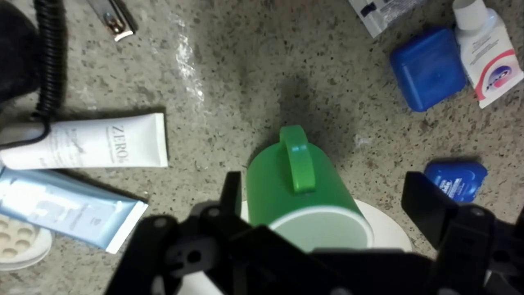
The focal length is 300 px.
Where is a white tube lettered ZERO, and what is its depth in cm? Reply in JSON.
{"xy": [102, 144], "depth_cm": 19.8}
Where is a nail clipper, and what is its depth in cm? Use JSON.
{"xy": [112, 20], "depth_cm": 17.0}
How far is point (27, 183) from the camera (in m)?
0.208
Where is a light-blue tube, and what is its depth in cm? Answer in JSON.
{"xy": [70, 209], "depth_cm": 22.4}
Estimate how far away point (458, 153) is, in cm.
26.8
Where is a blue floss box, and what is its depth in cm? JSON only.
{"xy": [456, 178], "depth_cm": 26.0}
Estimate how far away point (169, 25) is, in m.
0.185
